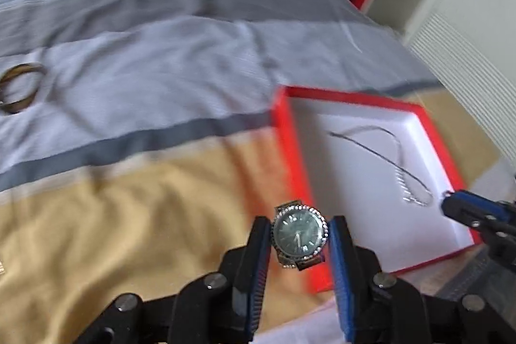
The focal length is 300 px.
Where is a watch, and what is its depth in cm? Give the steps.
Position in the image: (299, 238)
Edge pixels: (300, 201), (300, 270)
Span in the image = 270 - 201 = 69 px
Actual span ≈ 2.8 cm
Depth = focal length · actual span / span in the image = 300 · 2.8 / 69 = 12.2 cm
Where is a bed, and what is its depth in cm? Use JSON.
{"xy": [112, 24], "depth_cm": 31.8}
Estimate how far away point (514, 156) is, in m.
0.954
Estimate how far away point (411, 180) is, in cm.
34.6
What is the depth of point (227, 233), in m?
0.223
